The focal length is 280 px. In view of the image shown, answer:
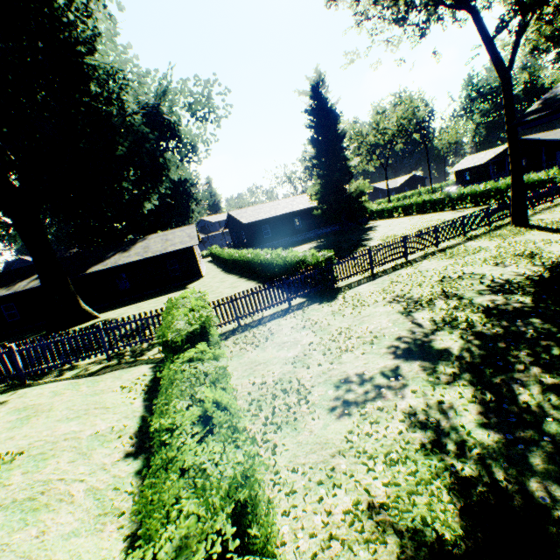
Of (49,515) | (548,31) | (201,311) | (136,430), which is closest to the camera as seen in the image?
(49,515)

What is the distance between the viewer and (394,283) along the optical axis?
1246 cm

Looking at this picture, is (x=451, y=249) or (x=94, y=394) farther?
(x=451, y=249)

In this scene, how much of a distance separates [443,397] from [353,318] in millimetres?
4620

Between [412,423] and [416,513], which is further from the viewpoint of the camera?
[412,423]

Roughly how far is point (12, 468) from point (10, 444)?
1002 mm

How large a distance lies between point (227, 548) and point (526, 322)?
8.15 meters

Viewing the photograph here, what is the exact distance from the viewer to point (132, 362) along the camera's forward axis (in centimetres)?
1012

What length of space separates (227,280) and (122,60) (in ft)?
51.2

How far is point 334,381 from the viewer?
261 inches

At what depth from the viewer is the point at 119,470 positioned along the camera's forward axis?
193 inches

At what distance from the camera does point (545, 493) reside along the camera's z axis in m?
3.40

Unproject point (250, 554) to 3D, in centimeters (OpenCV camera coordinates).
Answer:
(-26, 240, 245)

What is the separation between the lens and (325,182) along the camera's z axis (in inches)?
1470

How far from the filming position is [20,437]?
5.71 meters

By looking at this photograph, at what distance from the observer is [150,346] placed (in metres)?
12.4

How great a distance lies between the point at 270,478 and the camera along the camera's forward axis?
450cm

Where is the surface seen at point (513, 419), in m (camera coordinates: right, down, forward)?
(3.68, 2.20, 4.42)

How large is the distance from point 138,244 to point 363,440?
31.5 m

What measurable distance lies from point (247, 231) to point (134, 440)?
33874 mm

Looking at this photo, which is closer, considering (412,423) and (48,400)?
(412,423)

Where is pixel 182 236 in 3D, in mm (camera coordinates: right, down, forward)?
(-10638, -4723, 30531)

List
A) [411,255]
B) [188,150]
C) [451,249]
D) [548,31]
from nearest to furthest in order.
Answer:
[451,249] < [411,255] < [188,150] < [548,31]
